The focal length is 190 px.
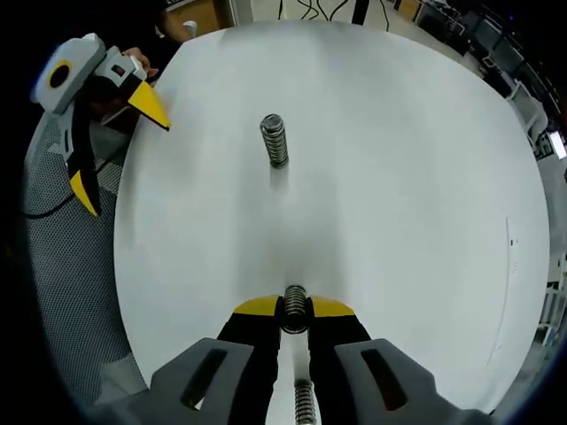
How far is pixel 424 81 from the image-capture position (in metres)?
0.19

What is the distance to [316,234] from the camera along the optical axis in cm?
15.0

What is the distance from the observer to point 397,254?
14.5 centimetres

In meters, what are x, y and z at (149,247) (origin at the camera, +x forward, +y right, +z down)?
(0.150, -0.145, 0.032)

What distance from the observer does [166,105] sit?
7.25 inches

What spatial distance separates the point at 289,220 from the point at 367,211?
0.222ft

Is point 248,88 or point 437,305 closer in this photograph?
point 437,305

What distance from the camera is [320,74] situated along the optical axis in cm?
18.5

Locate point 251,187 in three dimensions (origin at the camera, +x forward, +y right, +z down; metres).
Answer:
(0.158, -0.035, -0.025)

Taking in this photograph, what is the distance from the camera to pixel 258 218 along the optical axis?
153mm

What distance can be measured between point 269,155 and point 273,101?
0.08 m

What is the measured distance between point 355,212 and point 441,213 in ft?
0.34

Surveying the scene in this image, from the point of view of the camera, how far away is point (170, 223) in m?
0.15

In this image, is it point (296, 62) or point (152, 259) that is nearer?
point (152, 259)

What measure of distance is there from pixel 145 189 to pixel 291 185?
0.16 metres

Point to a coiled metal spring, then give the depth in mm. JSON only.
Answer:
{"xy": [294, 310], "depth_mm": 105}

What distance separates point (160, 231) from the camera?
6.01 inches

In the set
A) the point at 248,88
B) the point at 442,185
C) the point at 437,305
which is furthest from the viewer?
the point at 248,88
